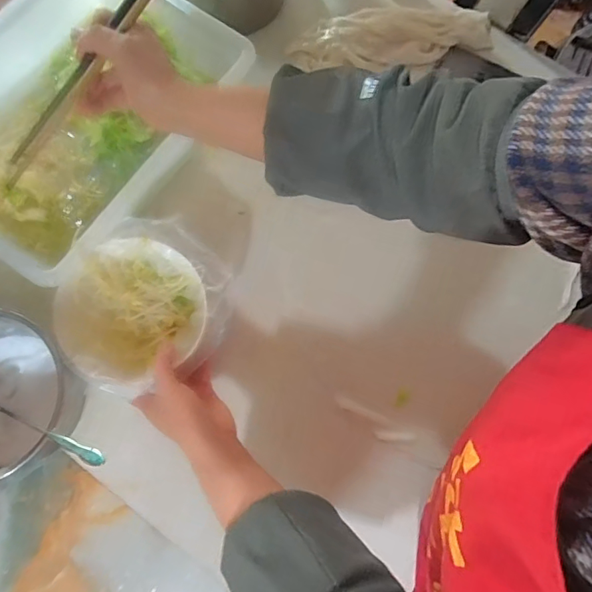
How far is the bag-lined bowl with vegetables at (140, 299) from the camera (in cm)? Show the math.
Edge pixels: (67, 360), (214, 255)
Real size ≈ 18.9 cm
Size in pixels = √((214 - 67)² + (360 - 255)²) = 181 px
Focal length ≈ 480 px
Distance = focal length · real size / size in pixels = 480 · 18.9 / 181 = 50.1 cm
